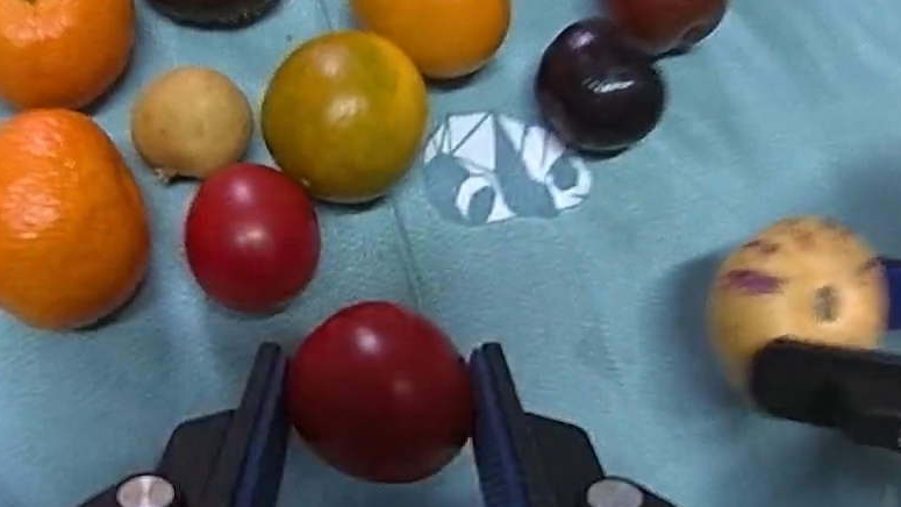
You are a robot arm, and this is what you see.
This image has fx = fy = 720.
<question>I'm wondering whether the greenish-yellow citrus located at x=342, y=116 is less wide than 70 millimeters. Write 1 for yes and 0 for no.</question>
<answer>1</answer>
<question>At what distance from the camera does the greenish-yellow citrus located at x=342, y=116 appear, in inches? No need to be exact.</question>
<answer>6 inches from the camera.</answer>
